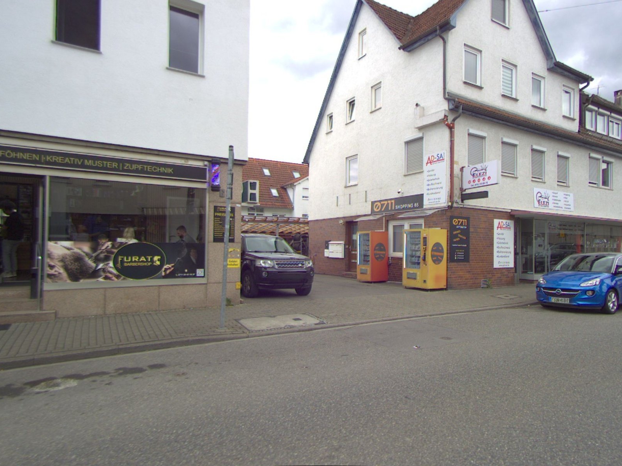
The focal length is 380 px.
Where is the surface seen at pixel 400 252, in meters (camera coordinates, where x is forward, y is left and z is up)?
(13.09, -3.09, -0.66)

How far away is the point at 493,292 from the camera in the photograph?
1185 cm

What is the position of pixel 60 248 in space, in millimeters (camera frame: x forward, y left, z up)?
(7415, 4732, -291)

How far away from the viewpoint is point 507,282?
14.1 meters

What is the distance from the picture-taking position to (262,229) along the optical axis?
31.5 metres

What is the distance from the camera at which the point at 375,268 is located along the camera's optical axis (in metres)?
14.8

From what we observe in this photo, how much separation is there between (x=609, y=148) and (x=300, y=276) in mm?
16956

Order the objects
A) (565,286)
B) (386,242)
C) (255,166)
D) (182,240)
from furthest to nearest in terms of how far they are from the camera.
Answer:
(255,166), (386,242), (565,286), (182,240)

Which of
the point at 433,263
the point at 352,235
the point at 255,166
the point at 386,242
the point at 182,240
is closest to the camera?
the point at 182,240

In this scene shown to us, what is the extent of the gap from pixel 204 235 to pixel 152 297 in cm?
164

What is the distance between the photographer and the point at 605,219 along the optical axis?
59.3 feet

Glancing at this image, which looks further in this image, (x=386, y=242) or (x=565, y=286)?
(x=386, y=242)

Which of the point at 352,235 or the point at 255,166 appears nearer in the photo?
the point at 352,235

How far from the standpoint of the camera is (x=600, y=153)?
700 inches

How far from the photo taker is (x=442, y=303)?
9824 mm

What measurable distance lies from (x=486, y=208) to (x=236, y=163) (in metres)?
9.32

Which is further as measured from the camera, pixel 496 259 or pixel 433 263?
pixel 496 259

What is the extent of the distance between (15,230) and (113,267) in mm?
4049

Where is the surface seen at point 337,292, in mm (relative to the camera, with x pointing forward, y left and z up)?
(11003, -760, -1641)

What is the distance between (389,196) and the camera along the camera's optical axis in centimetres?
1487

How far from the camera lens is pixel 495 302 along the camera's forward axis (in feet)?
33.5

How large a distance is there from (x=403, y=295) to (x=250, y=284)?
4.25 metres

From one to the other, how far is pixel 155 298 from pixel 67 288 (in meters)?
1.57
